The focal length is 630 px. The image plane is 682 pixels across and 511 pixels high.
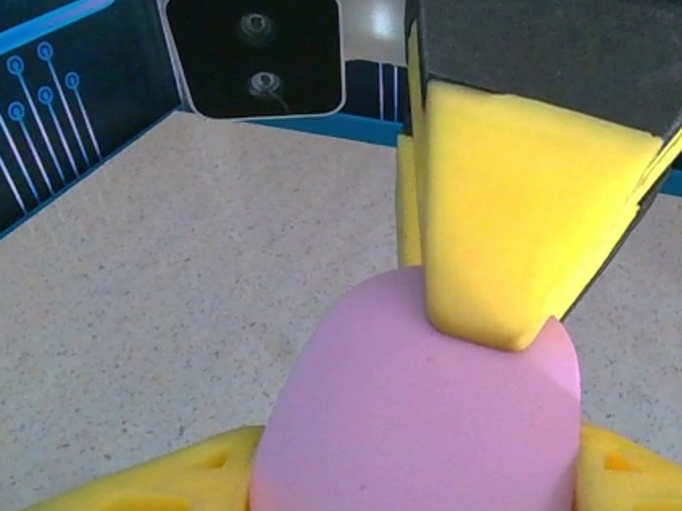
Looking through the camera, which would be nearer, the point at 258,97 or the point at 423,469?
the point at 423,469

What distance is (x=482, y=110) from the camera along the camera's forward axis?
0.291 feet

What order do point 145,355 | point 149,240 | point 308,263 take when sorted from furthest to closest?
point 149,240 > point 308,263 > point 145,355

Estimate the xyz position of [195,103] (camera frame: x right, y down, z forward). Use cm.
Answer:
(-3.8, -4.0, 17.0)

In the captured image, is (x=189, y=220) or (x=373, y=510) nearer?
(x=373, y=510)

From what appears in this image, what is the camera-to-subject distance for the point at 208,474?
76mm

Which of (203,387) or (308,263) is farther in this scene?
(308,263)

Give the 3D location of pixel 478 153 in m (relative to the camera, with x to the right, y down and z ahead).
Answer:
(0.020, -0.015, 0.088)

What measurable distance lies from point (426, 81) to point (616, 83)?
0.029m

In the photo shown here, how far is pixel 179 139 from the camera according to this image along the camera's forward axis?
2.439 ft

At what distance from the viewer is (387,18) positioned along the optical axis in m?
0.162

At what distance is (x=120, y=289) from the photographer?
54.7 cm

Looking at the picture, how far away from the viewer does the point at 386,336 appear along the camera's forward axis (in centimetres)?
9.0

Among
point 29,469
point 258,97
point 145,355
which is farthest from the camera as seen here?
point 145,355

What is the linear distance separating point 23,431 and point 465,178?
439 mm

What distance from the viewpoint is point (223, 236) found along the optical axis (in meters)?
0.593

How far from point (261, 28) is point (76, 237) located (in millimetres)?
510

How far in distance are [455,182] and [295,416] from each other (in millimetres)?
39

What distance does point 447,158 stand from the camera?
90 millimetres

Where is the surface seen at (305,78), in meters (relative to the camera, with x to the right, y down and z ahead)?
(-0.009, -0.046, 0.164)

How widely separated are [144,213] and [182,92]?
27.1cm

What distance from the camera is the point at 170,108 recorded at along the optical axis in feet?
2.708

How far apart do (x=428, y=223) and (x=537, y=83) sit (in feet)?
0.088
